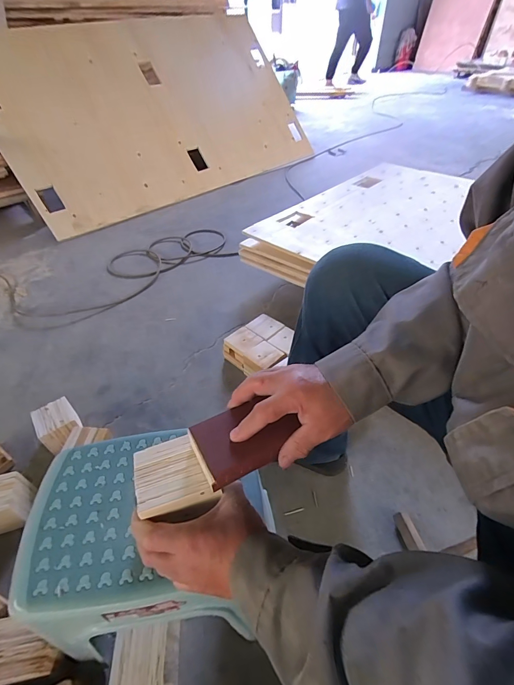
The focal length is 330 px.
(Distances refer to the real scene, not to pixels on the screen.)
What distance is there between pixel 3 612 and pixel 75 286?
3.802 ft

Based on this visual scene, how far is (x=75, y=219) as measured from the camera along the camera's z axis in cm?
176.7

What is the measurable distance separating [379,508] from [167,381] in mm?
659

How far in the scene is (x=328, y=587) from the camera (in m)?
0.25

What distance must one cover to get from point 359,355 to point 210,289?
3.646 ft

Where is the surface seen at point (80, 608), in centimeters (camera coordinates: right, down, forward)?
(-19.9, 29.9, 37.5)

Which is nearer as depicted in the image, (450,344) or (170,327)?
(450,344)

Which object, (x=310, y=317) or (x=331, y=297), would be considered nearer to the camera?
(x=331, y=297)

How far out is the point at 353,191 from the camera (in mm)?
1570

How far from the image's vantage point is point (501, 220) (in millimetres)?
247

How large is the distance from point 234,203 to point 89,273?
97.2 centimetres

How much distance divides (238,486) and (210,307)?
968mm

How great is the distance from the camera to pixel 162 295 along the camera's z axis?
4.422 ft

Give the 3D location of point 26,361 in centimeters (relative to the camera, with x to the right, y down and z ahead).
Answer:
(-74.4, 5.9, 108.1)

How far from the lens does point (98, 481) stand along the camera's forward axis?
477 mm

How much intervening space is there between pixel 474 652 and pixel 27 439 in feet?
3.33

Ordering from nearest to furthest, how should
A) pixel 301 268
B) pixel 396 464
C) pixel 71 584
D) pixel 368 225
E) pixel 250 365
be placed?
1. pixel 71 584
2. pixel 396 464
3. pixel 250 365
4. pixel 301 268
5. pixel 368 225

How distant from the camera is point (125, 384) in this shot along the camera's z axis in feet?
3.29

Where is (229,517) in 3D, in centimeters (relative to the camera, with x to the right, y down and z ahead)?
(-2.9, 18.9, 35.7)

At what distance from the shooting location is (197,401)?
3.203 feet

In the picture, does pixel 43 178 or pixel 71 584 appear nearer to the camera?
pixel 71 584

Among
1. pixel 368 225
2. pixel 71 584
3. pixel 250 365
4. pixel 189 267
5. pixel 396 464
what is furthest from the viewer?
pixel 189 267

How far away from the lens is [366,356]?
13.76 inches
